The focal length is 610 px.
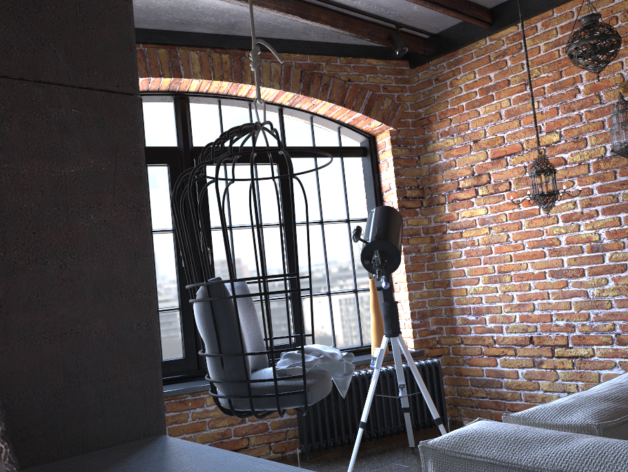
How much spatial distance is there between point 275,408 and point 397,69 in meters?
3.07

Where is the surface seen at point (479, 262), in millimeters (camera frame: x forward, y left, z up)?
(4183, -1129, -178)

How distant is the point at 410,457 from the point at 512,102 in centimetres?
230

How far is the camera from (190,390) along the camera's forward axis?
361cm

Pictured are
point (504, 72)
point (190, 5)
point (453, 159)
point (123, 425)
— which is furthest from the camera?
point (453, 159)

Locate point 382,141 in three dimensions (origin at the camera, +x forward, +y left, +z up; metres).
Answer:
(4.57, -0.51, 0.70)

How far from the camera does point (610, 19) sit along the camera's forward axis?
3.51m

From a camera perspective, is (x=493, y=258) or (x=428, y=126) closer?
(x=493, y=258)

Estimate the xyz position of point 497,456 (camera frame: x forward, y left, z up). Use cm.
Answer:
(130, -39, -46)

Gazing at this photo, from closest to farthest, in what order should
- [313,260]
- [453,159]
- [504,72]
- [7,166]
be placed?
1. [7,166]
2. [504,72]
3. [453,159]
4. [313,260]

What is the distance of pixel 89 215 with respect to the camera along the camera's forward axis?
0.85m

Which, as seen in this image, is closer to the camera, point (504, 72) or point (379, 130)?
point (504, 72)

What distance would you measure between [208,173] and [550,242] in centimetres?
3933

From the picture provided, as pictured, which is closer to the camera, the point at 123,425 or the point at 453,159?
the point at 123,425

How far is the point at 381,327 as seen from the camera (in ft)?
14.0

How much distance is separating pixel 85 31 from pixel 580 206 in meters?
3.38

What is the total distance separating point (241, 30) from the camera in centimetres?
395

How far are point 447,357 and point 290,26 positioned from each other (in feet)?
8.29

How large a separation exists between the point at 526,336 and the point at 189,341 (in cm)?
217

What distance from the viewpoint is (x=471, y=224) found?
4226 mm

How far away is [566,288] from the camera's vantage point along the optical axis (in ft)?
12.3

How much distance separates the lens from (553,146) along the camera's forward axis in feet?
12.4

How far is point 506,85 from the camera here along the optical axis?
4.01m
